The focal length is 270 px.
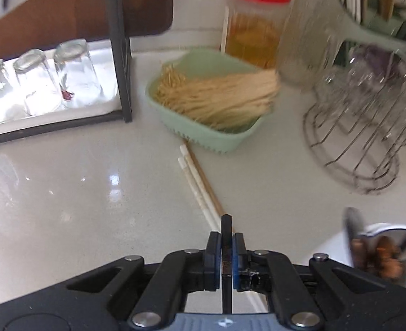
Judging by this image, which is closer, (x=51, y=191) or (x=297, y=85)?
(x=51, y=191)

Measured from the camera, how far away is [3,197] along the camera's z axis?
27.4 centimetres

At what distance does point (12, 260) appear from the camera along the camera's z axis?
0.234 meters

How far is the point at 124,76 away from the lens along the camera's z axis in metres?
0.294

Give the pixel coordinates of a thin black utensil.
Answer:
(226, 238)

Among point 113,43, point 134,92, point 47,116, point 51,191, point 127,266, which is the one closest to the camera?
point 127,266

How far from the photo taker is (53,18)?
0.284m

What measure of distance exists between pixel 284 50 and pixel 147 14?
0.227 m

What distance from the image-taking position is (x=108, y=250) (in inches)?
10.04

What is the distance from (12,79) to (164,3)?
9.84 inches

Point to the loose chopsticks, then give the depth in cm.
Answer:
(200, 184), 30.3 cm

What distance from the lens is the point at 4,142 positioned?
32.0 cm

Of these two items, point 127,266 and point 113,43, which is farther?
point 113,43

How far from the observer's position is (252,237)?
0.902 ft

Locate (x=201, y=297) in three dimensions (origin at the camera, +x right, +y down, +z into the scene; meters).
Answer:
(-0.003, 0.126, 0.236)

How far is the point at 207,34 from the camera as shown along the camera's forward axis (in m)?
0.444

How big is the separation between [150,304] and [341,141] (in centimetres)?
37.8

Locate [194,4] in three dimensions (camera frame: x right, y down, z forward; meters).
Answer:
(-0.019, -0.264, 0.387)

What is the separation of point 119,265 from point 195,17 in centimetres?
43.1
